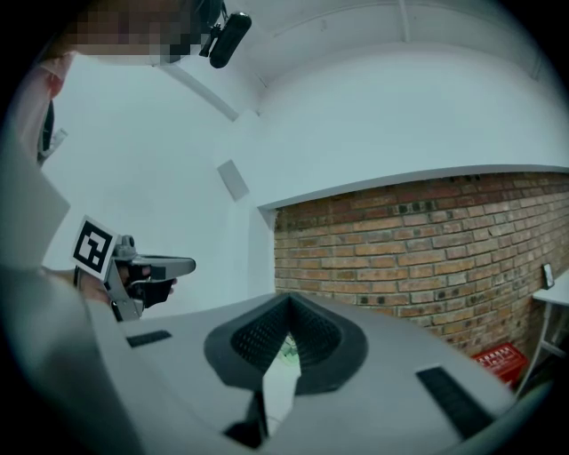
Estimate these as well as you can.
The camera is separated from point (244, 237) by 28.1 inches.
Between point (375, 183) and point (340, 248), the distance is 13.7 inches.
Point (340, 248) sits 25.4 inches from the camera.
